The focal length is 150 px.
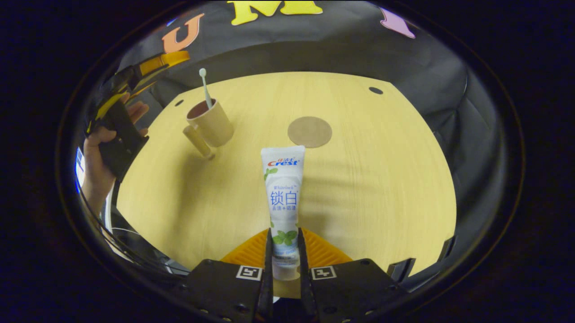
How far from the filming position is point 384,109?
0.339m

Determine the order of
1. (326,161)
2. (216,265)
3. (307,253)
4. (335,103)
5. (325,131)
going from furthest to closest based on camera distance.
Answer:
(335,103)
(325,131)
(326,161)
(307,253)
(216,265)

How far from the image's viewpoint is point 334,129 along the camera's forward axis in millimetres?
297

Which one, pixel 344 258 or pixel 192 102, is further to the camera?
pixel 192 102

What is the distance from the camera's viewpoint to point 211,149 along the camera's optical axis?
294 millimetres

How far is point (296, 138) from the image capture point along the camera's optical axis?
0.944 ft

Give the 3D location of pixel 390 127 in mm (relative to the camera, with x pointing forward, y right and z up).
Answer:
(293, 265, 112)

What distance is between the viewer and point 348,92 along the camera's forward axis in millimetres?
395

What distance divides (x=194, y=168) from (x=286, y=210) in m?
0.256

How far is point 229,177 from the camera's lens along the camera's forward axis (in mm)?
249

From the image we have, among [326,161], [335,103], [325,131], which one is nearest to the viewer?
[326,161]

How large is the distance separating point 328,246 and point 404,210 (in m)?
0.196

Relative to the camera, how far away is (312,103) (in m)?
0.357

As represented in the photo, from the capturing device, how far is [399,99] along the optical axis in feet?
1.256

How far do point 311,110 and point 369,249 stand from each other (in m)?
0.360

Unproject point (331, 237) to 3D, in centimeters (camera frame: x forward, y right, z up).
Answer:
(18.0, 6.3, -11.9)

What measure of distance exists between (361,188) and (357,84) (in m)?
0.487

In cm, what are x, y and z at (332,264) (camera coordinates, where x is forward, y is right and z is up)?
(7.3, 3.0, -7.6)

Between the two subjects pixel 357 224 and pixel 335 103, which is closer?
pixel 357 224

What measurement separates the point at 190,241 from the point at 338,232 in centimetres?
25.7

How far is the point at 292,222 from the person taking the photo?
116mm

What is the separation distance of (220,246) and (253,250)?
5.42 inches
